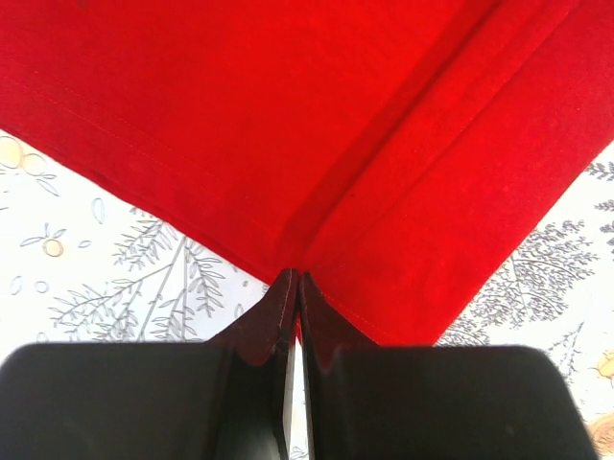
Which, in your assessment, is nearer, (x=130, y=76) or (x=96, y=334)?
(x=130, y=76)

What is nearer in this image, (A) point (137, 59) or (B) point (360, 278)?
(A) point (137, 59)

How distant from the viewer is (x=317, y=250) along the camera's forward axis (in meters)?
0.162

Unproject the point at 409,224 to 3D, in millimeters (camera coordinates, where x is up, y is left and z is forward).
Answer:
(4, -47, 159)

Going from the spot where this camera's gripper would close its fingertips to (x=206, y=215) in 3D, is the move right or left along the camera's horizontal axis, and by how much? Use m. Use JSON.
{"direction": "left", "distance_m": 0.037}

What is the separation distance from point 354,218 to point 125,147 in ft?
0.312

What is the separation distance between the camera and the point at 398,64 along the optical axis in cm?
13.6

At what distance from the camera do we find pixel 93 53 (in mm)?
132

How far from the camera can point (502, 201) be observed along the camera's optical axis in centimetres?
15.7

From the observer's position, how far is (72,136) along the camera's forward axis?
143mm

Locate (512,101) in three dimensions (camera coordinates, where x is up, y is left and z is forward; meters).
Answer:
(0.050, -0.081, 0.141)

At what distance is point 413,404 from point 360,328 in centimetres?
15.0

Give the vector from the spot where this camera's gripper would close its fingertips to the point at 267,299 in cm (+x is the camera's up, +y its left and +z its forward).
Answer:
(-0.1, 0.8, -3.9)

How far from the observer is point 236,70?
13.5cm

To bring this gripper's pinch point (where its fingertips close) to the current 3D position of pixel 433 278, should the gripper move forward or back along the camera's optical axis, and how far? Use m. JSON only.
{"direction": "forward", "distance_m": 0.020}

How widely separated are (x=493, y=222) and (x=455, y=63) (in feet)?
0.222

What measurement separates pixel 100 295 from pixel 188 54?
0.114m

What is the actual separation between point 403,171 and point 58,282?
0.160 meters

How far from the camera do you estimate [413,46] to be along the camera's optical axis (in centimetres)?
13.3

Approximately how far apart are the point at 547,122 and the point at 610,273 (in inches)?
3.33

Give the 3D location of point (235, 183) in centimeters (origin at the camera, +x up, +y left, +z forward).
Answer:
(2.0, 2.6, 15.2)

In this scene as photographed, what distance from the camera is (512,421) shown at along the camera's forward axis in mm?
29

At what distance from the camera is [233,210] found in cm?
15.5

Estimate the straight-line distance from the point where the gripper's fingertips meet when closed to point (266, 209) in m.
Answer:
0.031
